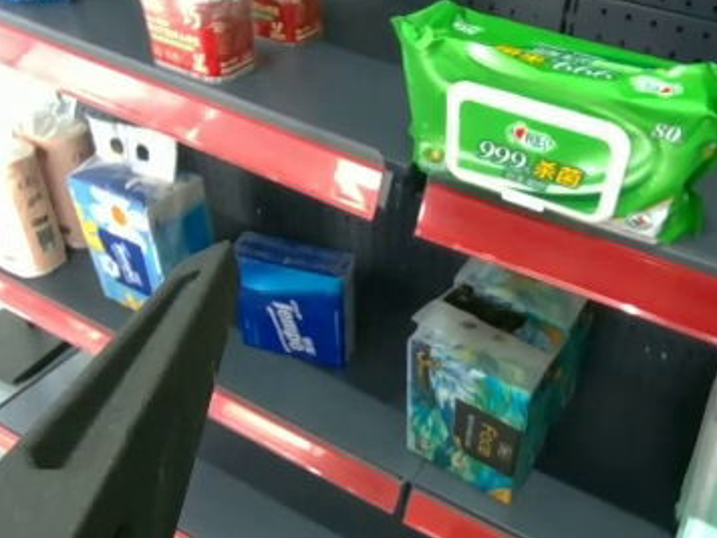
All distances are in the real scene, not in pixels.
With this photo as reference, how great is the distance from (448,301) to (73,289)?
0.673 metres

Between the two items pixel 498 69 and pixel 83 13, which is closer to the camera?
pixel 498 69

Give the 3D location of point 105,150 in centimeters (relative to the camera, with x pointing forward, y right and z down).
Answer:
(92.1, -32.5, -15.5)

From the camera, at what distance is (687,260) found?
381 millimetres

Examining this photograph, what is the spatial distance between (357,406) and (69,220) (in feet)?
1.910

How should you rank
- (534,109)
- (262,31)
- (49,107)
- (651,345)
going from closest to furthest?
(534,109)
(262,31)
(651,345)
(49,107)

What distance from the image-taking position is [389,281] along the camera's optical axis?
0.988 meters

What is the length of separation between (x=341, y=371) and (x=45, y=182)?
0.555 metres

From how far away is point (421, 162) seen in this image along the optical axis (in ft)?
1.482

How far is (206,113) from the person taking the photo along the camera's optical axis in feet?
1.835

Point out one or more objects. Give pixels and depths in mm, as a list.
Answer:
- green wipes pack [579,117]: 360 mm

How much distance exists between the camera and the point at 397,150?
1.562 ft

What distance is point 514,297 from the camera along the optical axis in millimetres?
644

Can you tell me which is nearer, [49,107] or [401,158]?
[401,158]

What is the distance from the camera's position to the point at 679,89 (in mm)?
339

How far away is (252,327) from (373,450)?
0.236m

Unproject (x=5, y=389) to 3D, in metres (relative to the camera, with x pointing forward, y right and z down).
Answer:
(2.048, -1.009, 0.351)

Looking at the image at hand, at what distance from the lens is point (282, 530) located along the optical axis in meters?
1.096
